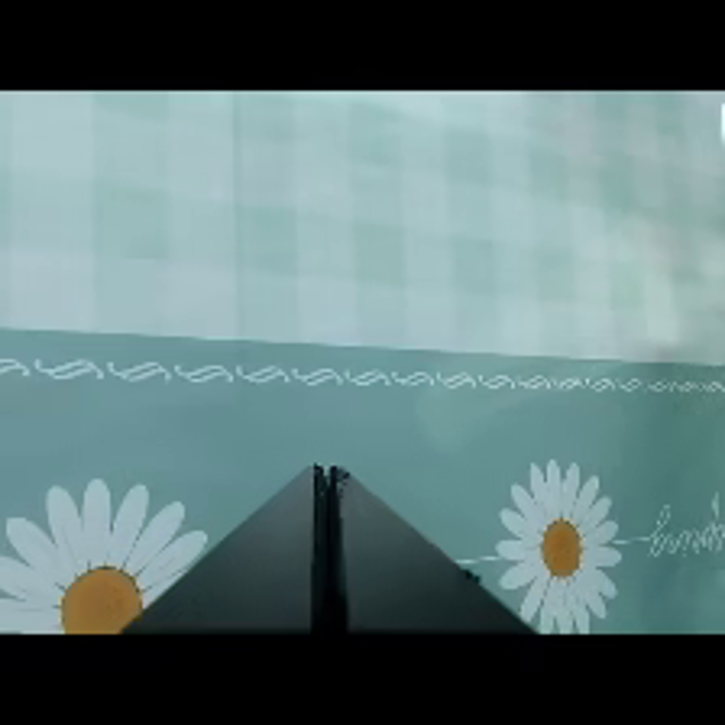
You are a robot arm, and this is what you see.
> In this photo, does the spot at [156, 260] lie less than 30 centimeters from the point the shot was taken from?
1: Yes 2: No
2
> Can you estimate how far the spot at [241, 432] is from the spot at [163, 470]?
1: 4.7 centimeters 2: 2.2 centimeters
1
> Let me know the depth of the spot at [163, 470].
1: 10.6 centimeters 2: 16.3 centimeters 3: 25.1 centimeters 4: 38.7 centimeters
4
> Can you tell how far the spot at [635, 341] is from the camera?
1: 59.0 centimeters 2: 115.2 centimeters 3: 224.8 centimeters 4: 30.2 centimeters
1
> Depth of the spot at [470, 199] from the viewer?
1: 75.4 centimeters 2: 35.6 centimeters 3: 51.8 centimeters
3
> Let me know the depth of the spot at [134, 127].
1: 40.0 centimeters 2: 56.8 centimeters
1
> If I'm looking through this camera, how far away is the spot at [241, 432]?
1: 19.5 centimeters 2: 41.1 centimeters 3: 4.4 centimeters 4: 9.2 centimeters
2
